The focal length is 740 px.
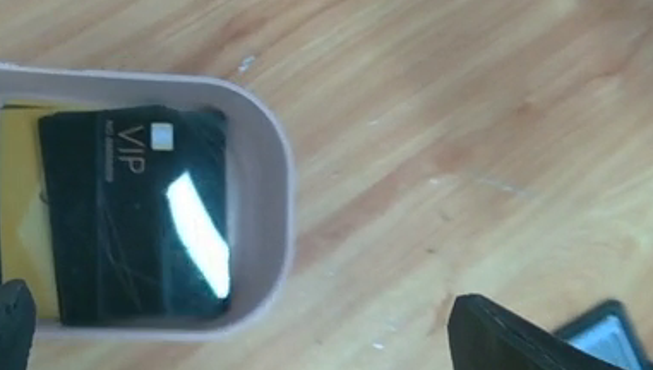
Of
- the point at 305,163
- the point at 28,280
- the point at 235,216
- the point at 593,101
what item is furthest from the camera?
the point at 593,101

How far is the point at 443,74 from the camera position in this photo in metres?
0.37

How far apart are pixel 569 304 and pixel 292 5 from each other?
0.659 ft

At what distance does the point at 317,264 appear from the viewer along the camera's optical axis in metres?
0.34

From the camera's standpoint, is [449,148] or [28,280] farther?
[449,148]

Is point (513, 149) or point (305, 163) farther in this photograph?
point (513, 149)

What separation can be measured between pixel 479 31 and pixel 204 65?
5.56 inches

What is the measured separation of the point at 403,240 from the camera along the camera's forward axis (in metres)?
0.35

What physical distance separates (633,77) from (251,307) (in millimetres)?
248

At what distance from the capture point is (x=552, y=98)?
392 mm

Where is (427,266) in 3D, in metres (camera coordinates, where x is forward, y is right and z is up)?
(0.358, 0.047, -0.039)

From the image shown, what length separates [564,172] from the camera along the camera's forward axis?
1.278 ft

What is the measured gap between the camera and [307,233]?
34.0 cm

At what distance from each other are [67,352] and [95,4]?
0.15m

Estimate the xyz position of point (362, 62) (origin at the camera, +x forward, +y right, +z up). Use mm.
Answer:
(358, 16, 58)

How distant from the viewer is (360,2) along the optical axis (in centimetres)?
36.1

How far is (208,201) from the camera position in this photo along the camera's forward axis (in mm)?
309

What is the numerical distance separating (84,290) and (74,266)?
0.41 inches

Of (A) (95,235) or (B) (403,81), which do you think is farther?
(B) (403,81)

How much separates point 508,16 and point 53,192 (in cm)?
24.1

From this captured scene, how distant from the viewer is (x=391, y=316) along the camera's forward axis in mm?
349

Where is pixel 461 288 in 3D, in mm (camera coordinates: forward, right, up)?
(363, 64, -50)

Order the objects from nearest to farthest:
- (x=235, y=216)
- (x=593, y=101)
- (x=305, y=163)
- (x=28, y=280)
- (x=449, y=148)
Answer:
(x=28, y=280) → (x=235, y=216) → (x=305, y=163) → (x=449, y=148) → (x=593, y=101)
